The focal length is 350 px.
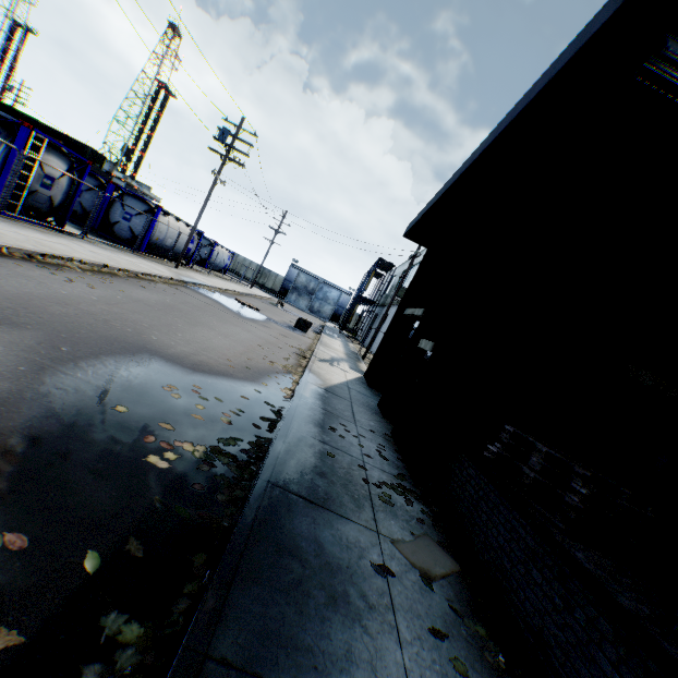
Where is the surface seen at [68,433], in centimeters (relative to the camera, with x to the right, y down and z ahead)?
(-262, 91, 338)

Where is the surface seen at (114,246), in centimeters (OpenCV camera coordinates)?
(-1127, -464, 1762)

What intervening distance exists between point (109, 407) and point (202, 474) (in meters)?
1.47

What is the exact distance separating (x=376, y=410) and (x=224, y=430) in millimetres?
5715

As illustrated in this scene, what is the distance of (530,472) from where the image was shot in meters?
4.22

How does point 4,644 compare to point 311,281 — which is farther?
point 311,281

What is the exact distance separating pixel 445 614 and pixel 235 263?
60481mm

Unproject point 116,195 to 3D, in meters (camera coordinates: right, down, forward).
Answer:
(-13.48, -8.67, 21.21)

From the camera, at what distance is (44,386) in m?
3.92

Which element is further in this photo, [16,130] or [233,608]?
[16,130]

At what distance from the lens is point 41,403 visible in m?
3.62

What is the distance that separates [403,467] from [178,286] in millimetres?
14159

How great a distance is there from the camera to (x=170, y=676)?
68.4 inches

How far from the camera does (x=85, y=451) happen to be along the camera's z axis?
3.25m

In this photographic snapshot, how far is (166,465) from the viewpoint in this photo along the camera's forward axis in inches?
141

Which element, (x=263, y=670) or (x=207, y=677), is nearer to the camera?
(x=207, y=677)

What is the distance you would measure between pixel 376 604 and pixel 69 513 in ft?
8.13

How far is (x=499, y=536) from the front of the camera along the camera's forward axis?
386 centimetres

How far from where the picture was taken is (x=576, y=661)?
8.44 ft

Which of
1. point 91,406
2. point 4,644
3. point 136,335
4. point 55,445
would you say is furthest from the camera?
point 136,335

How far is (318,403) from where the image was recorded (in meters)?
7.75

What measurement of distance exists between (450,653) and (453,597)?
74cm

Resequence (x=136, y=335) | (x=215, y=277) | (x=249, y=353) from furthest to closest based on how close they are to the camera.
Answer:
1. (x=215, y=277)
2. (x=249, y=353)
3. (x=136, y=335)
